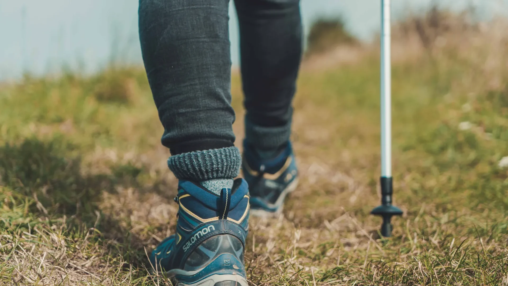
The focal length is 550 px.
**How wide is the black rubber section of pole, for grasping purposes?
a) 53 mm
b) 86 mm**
a

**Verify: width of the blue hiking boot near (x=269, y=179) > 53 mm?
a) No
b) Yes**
b

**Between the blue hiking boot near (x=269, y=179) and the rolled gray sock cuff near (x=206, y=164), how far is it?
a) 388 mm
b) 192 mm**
a

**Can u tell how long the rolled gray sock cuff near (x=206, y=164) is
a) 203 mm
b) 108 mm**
b

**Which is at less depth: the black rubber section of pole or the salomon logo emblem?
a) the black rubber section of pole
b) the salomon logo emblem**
b

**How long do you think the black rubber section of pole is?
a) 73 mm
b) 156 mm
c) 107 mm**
c

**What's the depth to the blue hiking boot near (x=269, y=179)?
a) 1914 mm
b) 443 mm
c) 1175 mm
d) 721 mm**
c

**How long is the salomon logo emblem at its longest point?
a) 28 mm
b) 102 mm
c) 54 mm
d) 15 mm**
c

